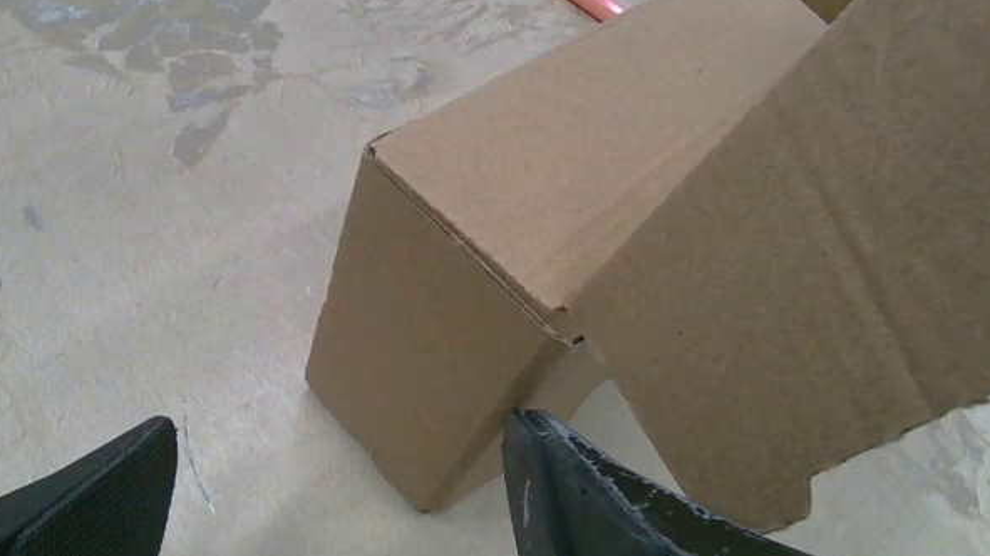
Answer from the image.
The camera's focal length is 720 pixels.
Q: The gripper tips — how far from the cardboard located at (x=843, y=287)? In centimetres, please. Leave out the unit.
A: 9.4
